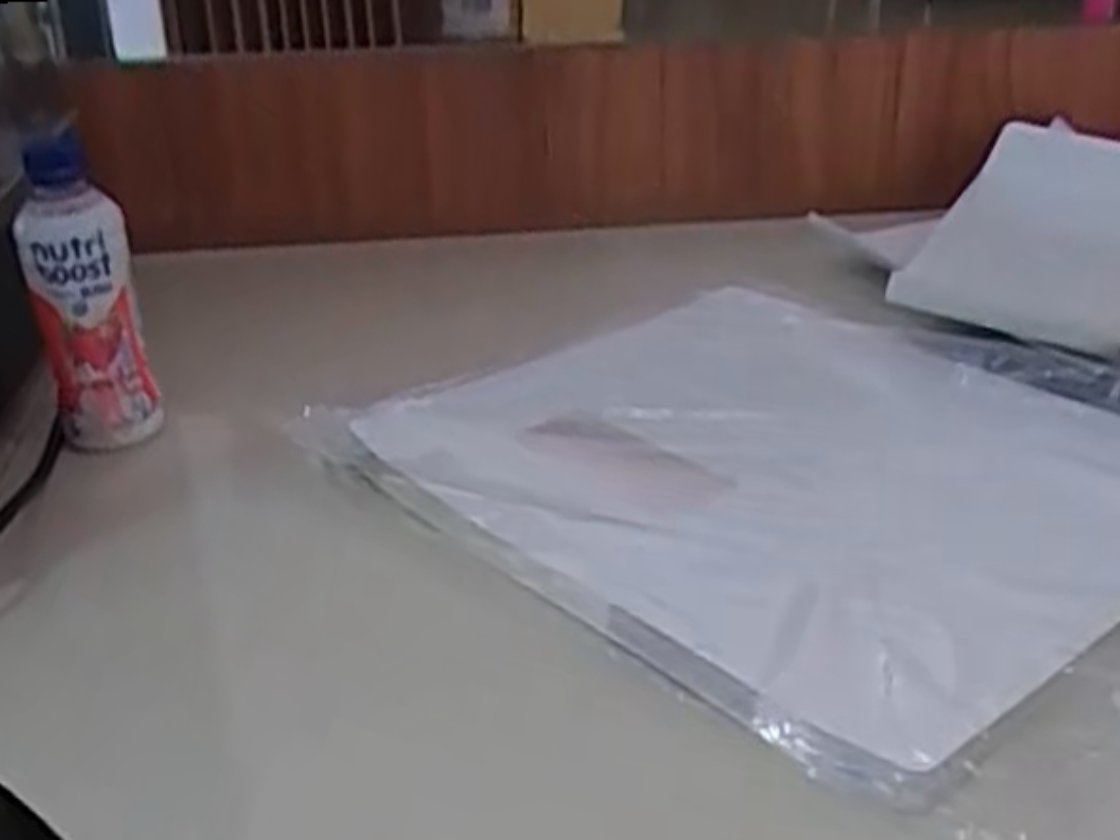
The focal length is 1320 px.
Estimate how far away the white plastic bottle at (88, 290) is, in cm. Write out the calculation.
Edges: (47, 133), (125, 447)
Physical size: about 18.7 cm
Size in pixels = sqrt((125 - 47)^2 + (447 - 133)^2) = 324 px
Distance = focal length * physical size / size in pixels = 1320 * 18.7 / 324 = 76.2 cm
